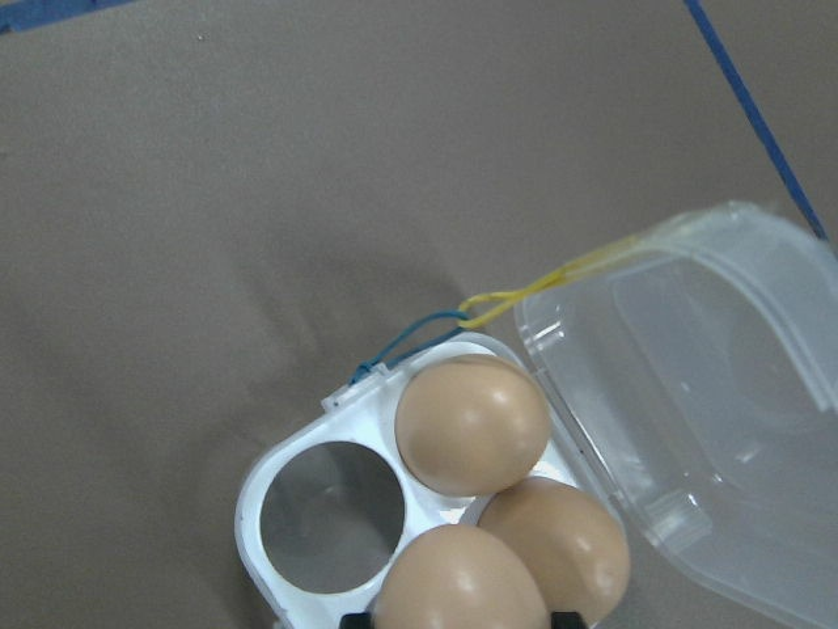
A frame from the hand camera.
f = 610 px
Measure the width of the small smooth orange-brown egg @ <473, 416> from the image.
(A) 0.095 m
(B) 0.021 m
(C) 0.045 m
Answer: (C) 0.045 m
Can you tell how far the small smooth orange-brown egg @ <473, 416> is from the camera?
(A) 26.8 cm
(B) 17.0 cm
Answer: (B) 17.0 cm
